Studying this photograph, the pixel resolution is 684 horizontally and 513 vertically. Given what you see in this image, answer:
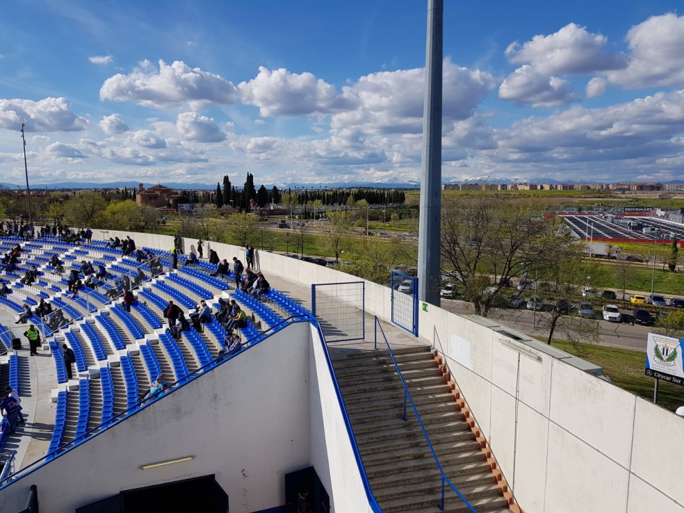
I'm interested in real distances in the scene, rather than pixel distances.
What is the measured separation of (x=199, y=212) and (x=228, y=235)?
13.0 meters

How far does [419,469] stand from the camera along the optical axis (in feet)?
28.4

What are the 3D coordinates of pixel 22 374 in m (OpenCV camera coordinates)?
(-11.67, 4.32, 16.44)

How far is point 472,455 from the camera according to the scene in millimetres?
9039

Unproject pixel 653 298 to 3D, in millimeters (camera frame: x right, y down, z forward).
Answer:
(25425, 3404, 36750)

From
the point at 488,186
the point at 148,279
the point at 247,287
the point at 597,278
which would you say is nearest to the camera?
the point at 247,287

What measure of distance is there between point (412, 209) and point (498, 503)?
25.3 m

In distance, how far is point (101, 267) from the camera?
2484 cm

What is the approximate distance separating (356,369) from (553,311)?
1362cm

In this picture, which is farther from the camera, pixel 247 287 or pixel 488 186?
pixel 488 186

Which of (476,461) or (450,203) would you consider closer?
(476,461)

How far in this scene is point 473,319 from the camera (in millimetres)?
10141

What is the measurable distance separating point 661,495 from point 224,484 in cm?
888

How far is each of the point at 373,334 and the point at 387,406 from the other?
263 centimetres

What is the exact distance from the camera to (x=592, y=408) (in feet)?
22.1

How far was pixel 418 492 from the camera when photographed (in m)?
8.32

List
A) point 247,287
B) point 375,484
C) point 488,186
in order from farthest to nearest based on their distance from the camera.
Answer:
point 488,186
point 247,287
point 375,484

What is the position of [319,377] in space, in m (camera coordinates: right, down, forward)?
(-0.51, 2.81, 10.41)

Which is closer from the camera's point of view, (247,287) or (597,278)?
(247,287)

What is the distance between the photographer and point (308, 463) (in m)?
11.6

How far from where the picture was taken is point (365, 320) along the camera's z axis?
13148 mm

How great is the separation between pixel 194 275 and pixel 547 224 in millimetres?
16939

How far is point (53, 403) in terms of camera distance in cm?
1412
